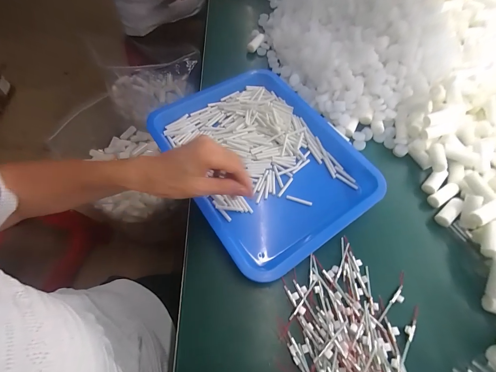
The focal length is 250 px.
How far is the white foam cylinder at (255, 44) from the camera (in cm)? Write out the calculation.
Edge pixels: (262, 33), (248, 52)
Real span ≈ 5.4 cm
Apparent span = √((262 - 248)² + (52 - 33)²) = 24 px
Depth = focal length × real span / apparent span = 250 × 5.4 / 24 = 56.2 cm
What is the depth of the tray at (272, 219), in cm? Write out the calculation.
Edge pixels: (204, 89), (324, 244)
Real span ≈ 31.9 cm
Apparent span = √((324 - 204)² + (244 - 89)²) = 196 px
Depth = focal length × real span / apparent span = 250 × 31.9 / 196 = 40.7 cm
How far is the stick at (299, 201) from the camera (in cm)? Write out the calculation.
Edge pixels: (285, 196), (312, 204)
Real span ≈ 4.3 cm
Apparent span = √((312 - 285)² + (204 - 196)²) = 28 px
Depth = focal length × real span / apparent span = 250 × 4.3 / 28 = 38.4 cm
